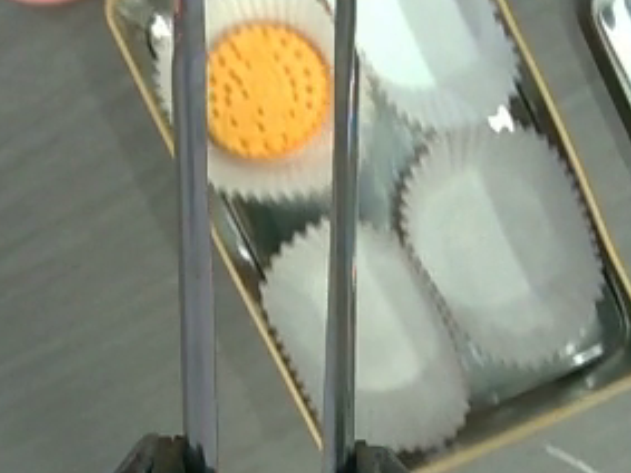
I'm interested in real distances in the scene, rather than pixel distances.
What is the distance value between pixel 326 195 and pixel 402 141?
34mm

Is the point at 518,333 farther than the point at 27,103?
No

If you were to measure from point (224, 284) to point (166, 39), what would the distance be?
95mm

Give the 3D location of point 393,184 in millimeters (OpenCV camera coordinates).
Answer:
(28, -18, 320)

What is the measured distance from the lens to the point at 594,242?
0.305 metres

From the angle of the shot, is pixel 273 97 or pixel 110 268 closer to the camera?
pixel 273 97

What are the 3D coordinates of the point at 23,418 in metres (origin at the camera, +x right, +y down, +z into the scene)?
(-0.121, 0.075, 0.352)

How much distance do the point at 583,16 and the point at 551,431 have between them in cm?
15.3

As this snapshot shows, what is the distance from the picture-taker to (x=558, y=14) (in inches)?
12.84

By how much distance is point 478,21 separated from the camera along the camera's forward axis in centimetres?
30.5

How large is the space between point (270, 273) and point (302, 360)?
3.9cm

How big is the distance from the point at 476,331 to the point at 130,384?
13.8 centimetres

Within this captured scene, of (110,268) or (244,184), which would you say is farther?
(110,268)

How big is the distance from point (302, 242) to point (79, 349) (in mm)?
105

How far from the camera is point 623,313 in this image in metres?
0.312

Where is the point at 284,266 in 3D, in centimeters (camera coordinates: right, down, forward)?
(-1.1, 1.1, 31.5)

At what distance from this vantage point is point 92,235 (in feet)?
1.134

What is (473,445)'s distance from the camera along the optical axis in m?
0.327

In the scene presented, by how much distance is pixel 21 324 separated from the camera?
13.78 inches

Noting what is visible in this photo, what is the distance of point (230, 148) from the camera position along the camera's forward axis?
12.72 inches

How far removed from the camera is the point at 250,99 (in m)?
0.323
